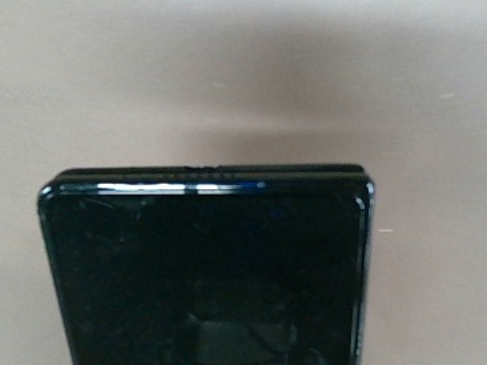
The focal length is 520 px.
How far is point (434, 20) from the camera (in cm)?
18.9
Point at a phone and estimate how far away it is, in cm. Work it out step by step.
Pixel: (210, 284)
Opposite edges: (73, 359), (358, 359)
Size in pixels = 358 - 73 = 285 px
True size ~ 7.1 cm
Depth = focal length * true size / size in pixels = 520 * 7.1 / 285 = 13.0 cm
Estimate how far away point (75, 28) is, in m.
0.20
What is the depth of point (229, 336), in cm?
12.4
